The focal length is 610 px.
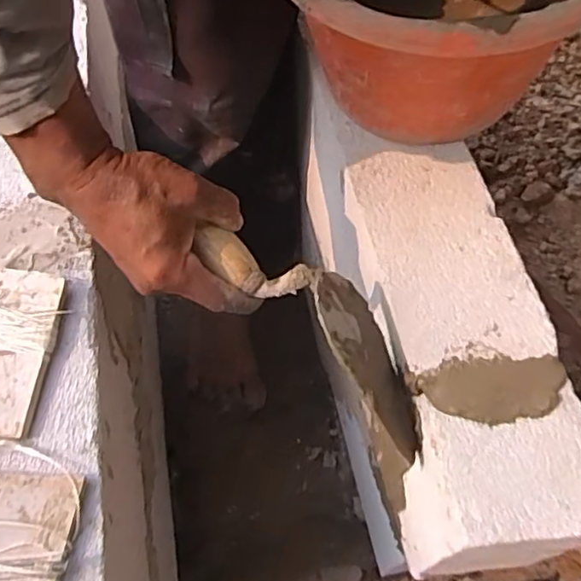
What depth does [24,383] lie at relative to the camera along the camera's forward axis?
37.8cm

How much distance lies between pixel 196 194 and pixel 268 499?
1.636 feet

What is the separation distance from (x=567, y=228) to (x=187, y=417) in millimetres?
515

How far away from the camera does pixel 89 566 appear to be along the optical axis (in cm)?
33.9

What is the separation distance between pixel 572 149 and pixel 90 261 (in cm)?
57.9

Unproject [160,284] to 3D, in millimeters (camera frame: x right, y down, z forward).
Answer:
(-79, -4, 368)

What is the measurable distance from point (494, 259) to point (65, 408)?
0.31m

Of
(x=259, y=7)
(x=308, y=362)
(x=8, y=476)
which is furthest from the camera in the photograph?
(x=308, y=362)

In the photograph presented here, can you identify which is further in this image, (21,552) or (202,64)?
(202,64)

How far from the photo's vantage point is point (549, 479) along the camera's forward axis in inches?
14.78

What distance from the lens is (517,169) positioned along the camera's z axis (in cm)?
76.8

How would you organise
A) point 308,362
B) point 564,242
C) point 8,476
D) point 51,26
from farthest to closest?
point 308,362 → point 564,242 → point 8,476 → point 51,26

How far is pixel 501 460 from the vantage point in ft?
1.25

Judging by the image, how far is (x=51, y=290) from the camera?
409 millimetres

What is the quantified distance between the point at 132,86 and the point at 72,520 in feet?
1.28

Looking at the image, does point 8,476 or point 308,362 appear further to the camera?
point 308,362

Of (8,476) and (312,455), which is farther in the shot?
(312,455)

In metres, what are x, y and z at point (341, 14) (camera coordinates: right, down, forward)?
(0.028, -0.156, 0.344)

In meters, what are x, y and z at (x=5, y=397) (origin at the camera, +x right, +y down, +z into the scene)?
(-0.179, 0.067, 0.373)

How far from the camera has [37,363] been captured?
1.264 feet

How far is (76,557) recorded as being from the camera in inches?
13.36

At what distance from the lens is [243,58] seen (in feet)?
1.66

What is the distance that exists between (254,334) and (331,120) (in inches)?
15.14
